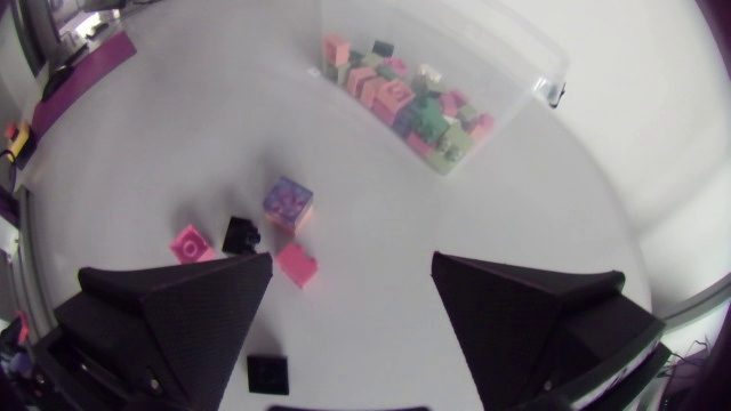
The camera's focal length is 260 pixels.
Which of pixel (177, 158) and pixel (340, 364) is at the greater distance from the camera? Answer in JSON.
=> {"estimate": "pixel (177, 158)"}
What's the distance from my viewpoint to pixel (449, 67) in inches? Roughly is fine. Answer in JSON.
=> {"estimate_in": 8}
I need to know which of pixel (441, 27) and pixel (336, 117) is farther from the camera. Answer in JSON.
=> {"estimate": "pixel (336, 117)"}
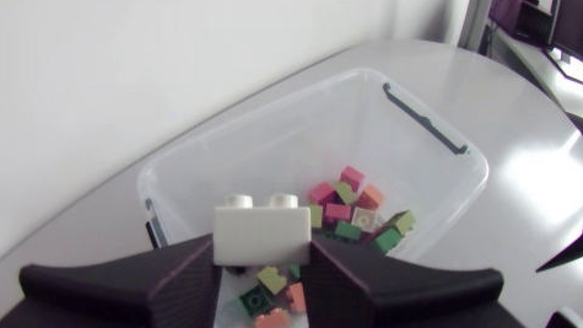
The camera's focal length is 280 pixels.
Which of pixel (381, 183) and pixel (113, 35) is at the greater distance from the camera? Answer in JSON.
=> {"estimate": "pixel (381, 183)"}
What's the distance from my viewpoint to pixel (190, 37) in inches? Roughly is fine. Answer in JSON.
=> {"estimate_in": 16}
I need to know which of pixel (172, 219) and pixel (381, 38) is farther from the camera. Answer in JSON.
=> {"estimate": "pixel (381, 38)"}
